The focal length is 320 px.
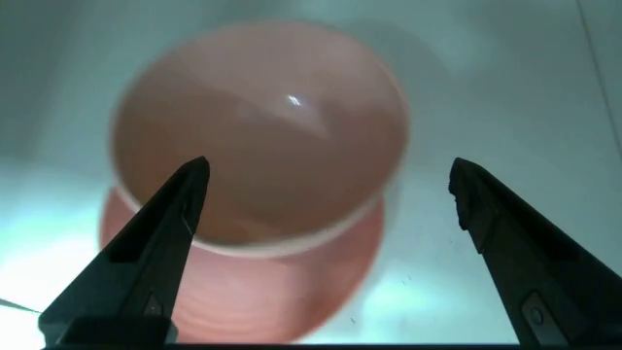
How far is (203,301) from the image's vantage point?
176mm

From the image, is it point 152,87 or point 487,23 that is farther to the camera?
point 487,23

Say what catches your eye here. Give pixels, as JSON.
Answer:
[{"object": "bowl", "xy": [259, 136]}]

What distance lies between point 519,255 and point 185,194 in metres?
0.096

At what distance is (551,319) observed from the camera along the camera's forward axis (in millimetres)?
71

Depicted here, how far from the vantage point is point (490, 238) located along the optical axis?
0.095 meters

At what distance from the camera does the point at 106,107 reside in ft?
0.823

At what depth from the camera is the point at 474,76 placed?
9.57 inches

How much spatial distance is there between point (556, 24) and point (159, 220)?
33.1cm

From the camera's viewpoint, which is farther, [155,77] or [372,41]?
[372,41]

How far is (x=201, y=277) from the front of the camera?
0.601 feet

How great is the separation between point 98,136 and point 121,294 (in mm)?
220

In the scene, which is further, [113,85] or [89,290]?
[113,85]

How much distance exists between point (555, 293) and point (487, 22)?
0.877 ft

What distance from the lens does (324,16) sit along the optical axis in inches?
10.97

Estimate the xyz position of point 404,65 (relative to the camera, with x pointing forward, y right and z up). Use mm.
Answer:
(249, 76, 87)

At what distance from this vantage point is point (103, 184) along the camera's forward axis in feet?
0.734

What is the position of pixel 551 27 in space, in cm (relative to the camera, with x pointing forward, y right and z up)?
(25.8, 20.1, 12.3)
